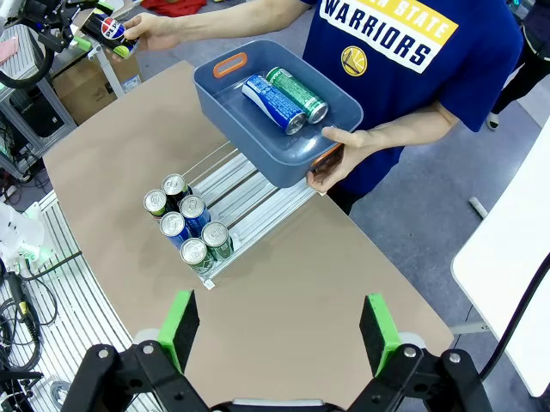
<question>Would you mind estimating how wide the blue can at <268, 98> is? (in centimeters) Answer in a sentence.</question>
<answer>The breadth of the blue can at <268, 98> is about 4.8 cm.</answer>
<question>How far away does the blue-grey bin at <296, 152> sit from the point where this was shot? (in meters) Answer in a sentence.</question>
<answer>From the lens, the blue-grey bin at <296, 152> is about 0.568 m away.</answer>
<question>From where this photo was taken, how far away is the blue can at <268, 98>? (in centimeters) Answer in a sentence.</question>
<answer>The blue can at <268, 98> lies at roughly 54.5 cm from the camera.</answer>
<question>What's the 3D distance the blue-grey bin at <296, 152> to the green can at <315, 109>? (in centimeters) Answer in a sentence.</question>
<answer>From the blue-grey bin at <296, 152> to the green can at <315, 109> it is 8.7 cm.</answer>
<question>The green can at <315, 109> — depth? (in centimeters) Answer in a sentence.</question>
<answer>Measured from the camera, the green can at <315, 109> is 54.1 cm away.</answer>
